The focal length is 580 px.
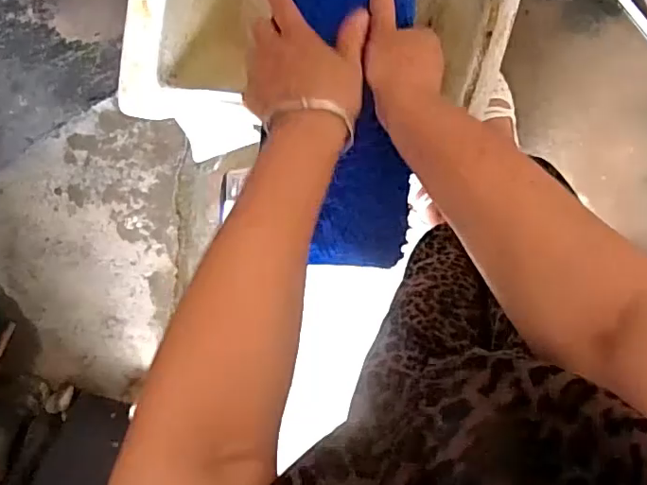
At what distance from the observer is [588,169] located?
1.080m

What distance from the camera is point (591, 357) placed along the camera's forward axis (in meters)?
0.300

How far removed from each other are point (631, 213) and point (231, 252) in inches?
41.58

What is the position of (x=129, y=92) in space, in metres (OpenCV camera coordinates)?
(-0.208, -0.163, 0.589)

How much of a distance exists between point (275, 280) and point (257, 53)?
0.192 metres

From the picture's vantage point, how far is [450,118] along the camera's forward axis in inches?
15.03

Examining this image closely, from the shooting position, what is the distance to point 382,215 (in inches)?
18.39

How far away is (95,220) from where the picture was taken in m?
1.242

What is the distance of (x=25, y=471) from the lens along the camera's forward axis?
1452 mm

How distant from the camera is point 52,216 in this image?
4.093ft

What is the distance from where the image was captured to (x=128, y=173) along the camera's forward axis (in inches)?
46.56

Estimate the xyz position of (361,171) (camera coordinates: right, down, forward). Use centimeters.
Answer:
(3.0, -5.5, 45.4)

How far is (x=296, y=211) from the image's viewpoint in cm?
35.9

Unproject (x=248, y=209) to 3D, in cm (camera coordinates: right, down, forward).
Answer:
(-4.6, -2.1, 35.6)
